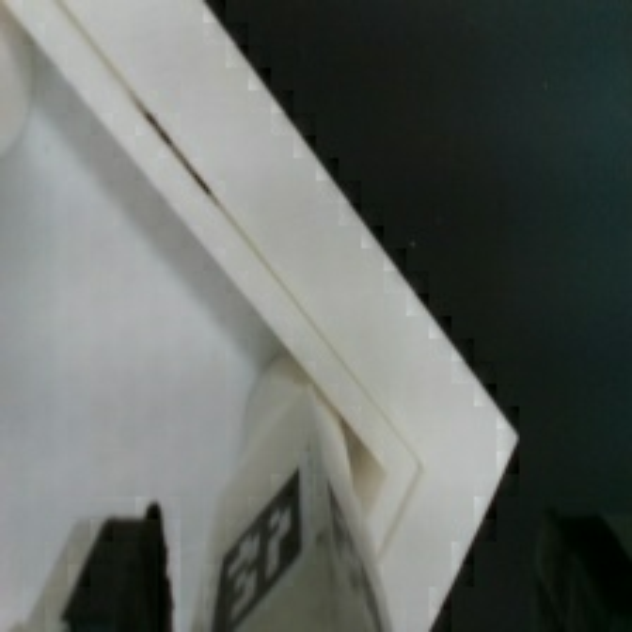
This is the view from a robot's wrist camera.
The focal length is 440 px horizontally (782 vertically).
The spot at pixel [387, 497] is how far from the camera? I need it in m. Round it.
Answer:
about 0.13 metres
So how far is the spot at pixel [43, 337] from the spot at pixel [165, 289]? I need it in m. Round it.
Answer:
about 0.04 metres
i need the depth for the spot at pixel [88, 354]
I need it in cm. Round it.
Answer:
about 14 centimetres
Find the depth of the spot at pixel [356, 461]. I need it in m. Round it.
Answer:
about 0.13 metres
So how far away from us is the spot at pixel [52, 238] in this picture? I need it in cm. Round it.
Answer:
about 13 centimetres
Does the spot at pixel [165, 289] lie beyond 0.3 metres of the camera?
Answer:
no
